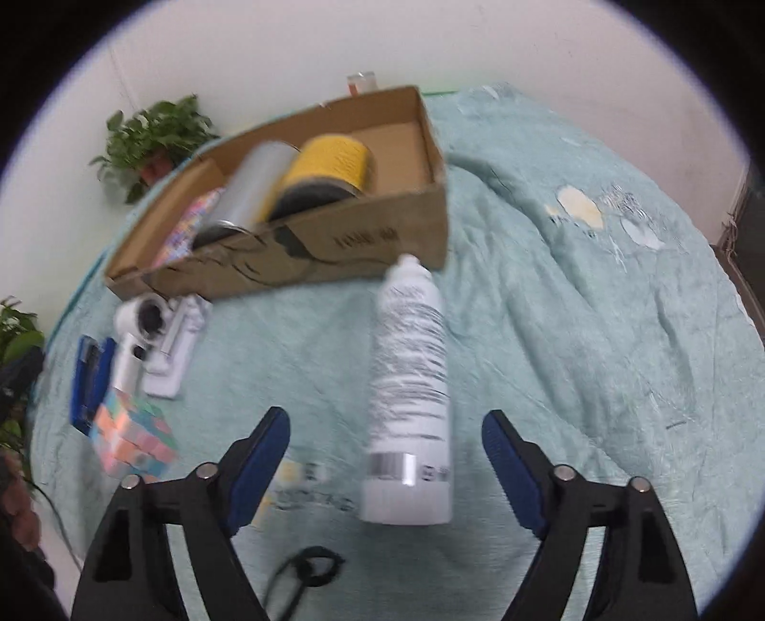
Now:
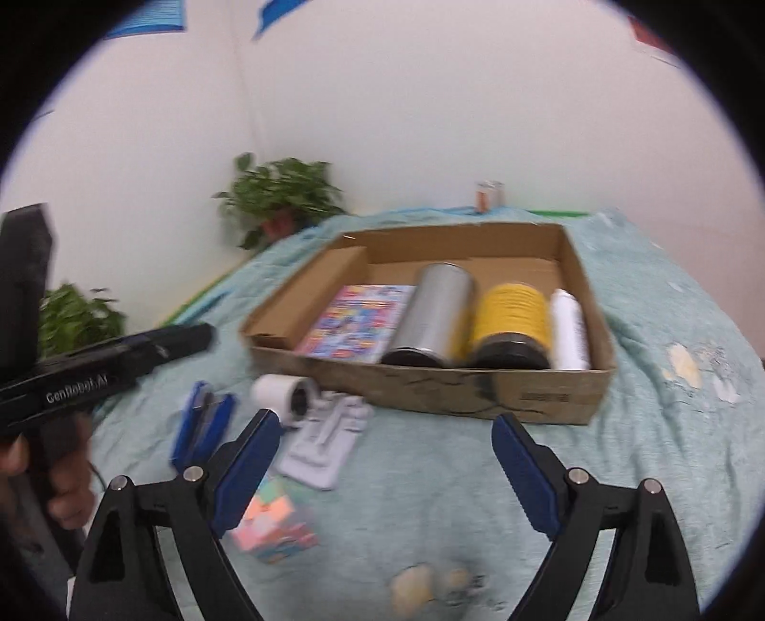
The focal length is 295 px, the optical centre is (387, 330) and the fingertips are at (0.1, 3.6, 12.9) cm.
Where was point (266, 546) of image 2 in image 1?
[124, 466]
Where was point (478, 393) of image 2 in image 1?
[289, 253]
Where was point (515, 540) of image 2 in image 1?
[352, 420]
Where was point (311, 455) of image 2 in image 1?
[158, 365]
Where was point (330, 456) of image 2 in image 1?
[174, 363]
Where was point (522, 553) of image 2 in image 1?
[365, 438]
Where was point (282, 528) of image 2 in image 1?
[127, 441]
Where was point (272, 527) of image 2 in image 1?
[119, 442]
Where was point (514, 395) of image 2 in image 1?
[327, 244]
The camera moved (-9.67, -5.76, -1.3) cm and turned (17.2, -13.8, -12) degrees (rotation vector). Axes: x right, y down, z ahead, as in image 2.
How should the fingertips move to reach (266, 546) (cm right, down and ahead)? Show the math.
Same point in image 1: (124, 466)
Lens distortion: too large to triangulate
Depth by eye: about 16.7 cm
Right of the camera: about -9.4 cm
Down from the camera: about 16.8 cm
From the fingertips = (right, down, depth) - fingertips = (-9.4, 16.8, 16.7) - (0.1, 3.6, 12.9) = (-9.5, 13.2, 3.8) cm
Between the fingers? no
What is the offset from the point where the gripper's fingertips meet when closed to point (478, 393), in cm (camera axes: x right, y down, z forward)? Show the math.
Same point in image 1: (289, 253)
Lens distortion: too large to triangulate
Depth by eye: about 25.6 cm
Right of the camera: about 8.4 cm
Down from the camera: about 5.8 cm
From the fingertips = (right, down, depth) - fingertips = (8.4, 5.8, 25.6) - (0.1, 3.6, 12.9) = (8.3, 2.2, 12.7) cm
Between the fingers? no
